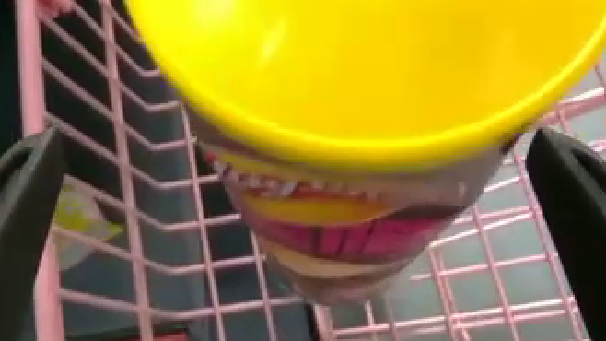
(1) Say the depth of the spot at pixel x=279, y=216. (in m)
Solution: 0.144 m
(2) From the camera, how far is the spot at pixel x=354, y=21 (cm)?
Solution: 9.1 cm
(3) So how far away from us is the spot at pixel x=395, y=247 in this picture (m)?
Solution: 0.168 m
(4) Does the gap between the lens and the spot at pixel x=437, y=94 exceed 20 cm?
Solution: No
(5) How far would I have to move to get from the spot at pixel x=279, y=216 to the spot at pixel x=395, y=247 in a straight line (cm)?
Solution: 4.0 cm
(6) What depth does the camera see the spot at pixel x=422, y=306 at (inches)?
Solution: 31.8 in
